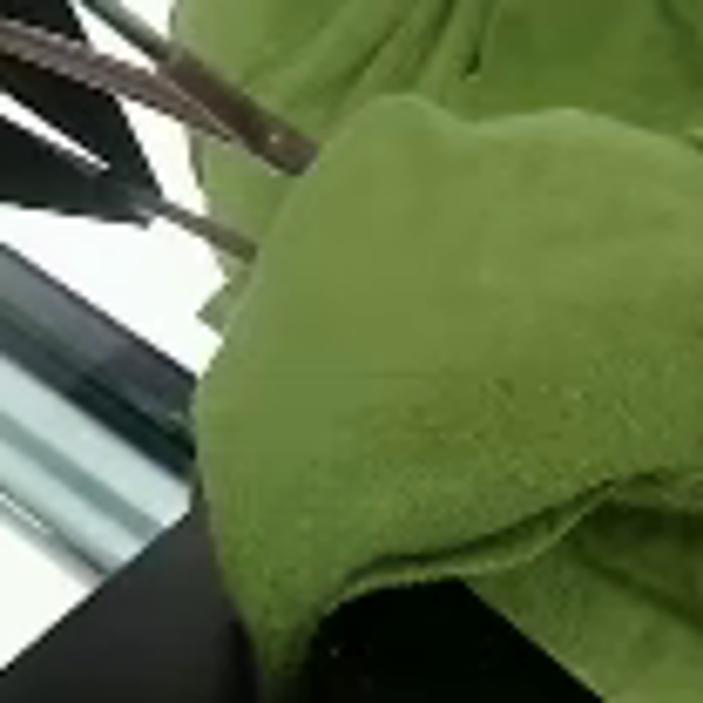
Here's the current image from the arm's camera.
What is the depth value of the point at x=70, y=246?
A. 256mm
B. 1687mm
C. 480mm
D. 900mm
C
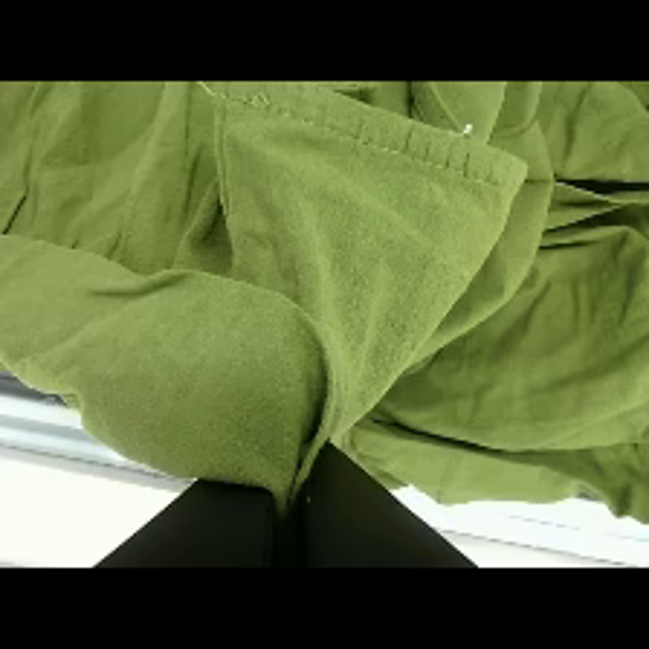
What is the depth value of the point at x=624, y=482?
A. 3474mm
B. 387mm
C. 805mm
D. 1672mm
B
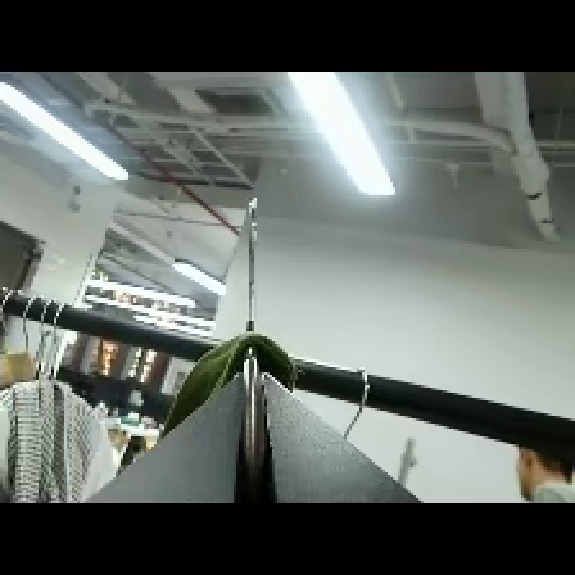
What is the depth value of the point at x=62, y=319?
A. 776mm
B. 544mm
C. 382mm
A
